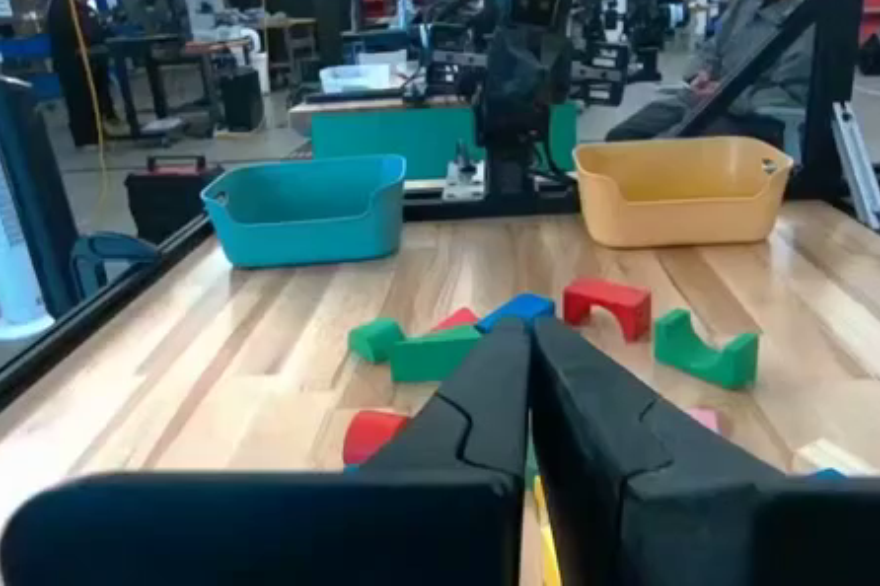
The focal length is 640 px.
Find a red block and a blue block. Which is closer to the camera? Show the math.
Red block: at (375, 427), depth ≈ 36.8 cm
Blue block: at (529, 300), depth ≈ 48.4 cm
Depths: 36.8 < 48.4
Answer: red block
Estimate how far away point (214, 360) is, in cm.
49.2
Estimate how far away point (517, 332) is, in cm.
9.7
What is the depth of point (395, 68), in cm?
213.8
